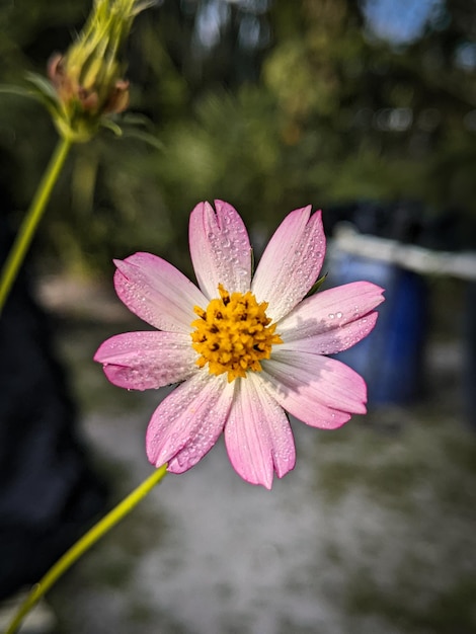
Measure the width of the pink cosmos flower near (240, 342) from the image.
6.8 cm.
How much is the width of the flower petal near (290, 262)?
1.3 cm.
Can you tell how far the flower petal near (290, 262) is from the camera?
23.3 cm.
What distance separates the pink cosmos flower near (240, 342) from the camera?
24.1 cm.
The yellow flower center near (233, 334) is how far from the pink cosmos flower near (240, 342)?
0.3 cm.
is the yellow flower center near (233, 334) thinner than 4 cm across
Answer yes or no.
Yes.
